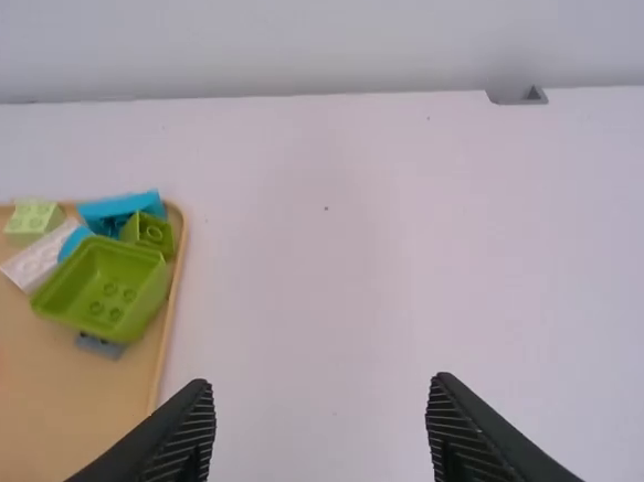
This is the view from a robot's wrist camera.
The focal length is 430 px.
Along the camera's viewing axis, the spot at pixel x=583, y=211 is 38.1 centimeters out.
The spot at pixel x=625, y=191 is at a depth of 39.7 centimeters.
Of the spot at pixel x=597, y=35 and the spot at pixel x=530, y=250, the more remote from the camera is the spot at pixel x=597, y=35.
The distance between the camera and the spot at pixel x=181, y=286 comes out to 33.3 centimeters.
The spot at pixel x=336, y=330 sits 30.9 centimeters from the camera.
The spot at pixel x=56, y=368 is at a depth of 28.7 centimeters.
From the spot at pixel x=597, y=35 to the spot at pixel x=181, y=286 it is 52.0 centimeters.
Taking depth into account, the spot at pixel x=56, y=368 and the spot at pixel x=583, y=211 are 43.6 centimeters apart.
